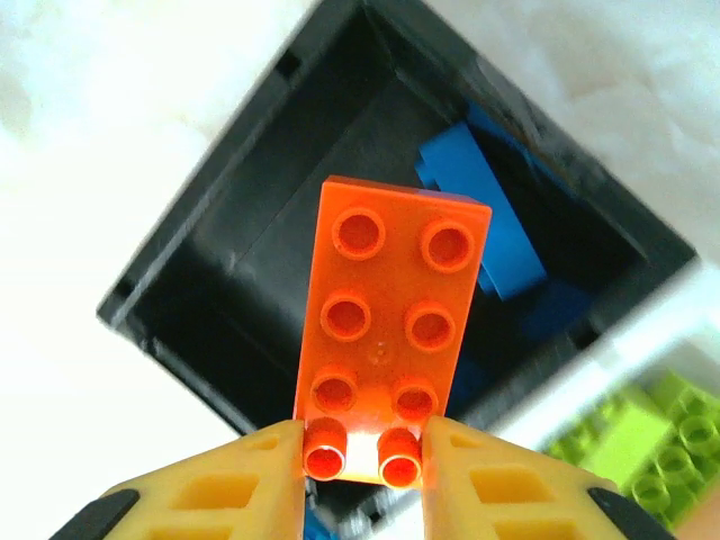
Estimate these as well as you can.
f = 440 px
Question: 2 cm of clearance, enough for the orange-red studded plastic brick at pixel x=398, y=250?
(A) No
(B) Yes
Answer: (A) No

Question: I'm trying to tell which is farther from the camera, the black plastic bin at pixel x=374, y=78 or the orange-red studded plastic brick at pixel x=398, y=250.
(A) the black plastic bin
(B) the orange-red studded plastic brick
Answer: (A) the black plastic bin

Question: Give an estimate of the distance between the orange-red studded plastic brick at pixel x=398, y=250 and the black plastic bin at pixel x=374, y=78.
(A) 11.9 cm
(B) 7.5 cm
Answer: (A) 11.9 cm

